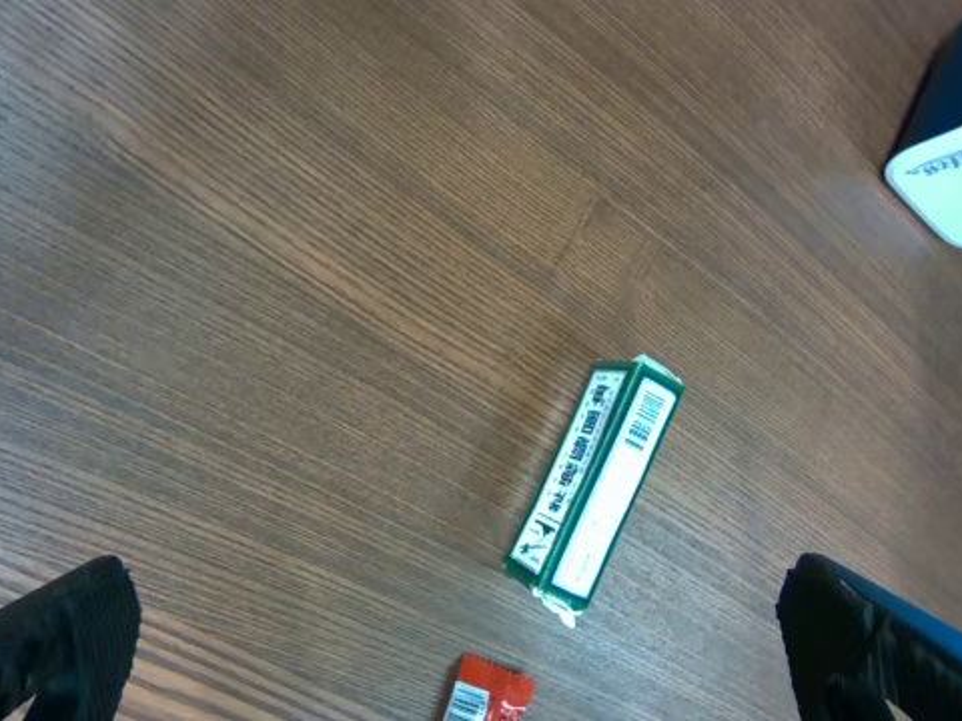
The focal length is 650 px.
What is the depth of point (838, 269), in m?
0.33
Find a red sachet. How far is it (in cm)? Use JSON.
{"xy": [494, 689], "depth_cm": 25.8}
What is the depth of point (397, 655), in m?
0.25
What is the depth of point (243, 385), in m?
0.22
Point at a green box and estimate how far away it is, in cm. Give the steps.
Position in the image: (556, 559)
Edge pixels: (539, 598), (649, 358)
Span in pixels = sqrt((649 - 539)^2 + (598 - 358)^2) = 264 px
Actual span ≈ 9.8 cm
Depth = focal length * actual span / span in pixels = 650 * 9.8 / 264 = 24.1 cm
